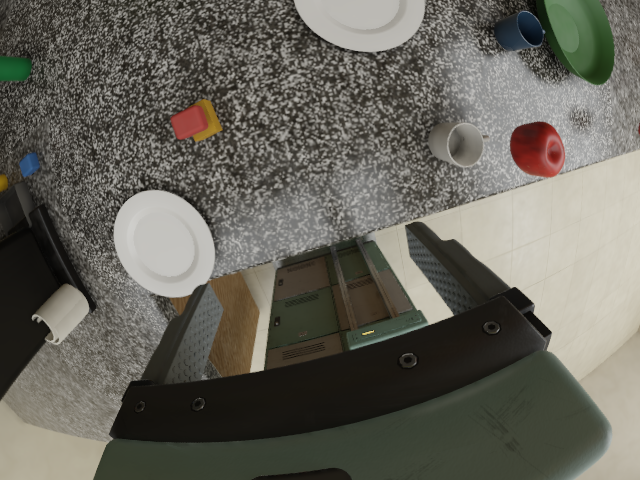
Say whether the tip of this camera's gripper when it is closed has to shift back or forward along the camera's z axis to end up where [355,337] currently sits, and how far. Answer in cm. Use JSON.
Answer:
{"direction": "forward", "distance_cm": 40.6}

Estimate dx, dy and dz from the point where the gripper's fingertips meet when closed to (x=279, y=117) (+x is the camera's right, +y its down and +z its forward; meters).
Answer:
(-0.076, -0.264, 0.383)

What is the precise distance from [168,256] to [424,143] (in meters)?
0.65

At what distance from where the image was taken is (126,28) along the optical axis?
0.41 meters

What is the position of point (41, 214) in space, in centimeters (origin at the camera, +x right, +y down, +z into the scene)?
(-77.5, -7.1, 51.9)

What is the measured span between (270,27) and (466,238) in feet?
5.67

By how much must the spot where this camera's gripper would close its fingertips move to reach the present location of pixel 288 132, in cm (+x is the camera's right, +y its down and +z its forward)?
(-5.8, -23.5, 39.7)

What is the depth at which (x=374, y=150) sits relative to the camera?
0.57 meters

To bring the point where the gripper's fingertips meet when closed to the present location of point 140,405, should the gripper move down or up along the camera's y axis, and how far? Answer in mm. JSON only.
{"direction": "down", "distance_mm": 29}

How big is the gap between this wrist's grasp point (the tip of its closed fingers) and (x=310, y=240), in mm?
492

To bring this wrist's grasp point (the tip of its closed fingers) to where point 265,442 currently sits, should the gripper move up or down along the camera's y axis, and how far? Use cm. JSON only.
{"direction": "down", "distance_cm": 2.3}

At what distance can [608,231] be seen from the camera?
1.86 metres

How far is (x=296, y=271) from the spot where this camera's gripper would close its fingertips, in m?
1.28

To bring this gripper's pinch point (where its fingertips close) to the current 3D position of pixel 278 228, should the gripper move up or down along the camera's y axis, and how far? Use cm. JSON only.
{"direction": "up", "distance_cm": 4.2}

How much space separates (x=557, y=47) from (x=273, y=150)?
0.76 m

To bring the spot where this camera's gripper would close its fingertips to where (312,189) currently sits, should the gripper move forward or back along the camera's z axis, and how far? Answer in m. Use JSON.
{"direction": "forward", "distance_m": 0.447}

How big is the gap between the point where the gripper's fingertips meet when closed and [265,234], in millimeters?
493

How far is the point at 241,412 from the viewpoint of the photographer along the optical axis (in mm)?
53

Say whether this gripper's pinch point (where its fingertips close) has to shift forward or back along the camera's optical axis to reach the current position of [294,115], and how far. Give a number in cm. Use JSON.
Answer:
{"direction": "forward", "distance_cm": 38.4}

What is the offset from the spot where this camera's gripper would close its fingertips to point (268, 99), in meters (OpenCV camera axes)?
(-0.098, -0.299, 0.367)
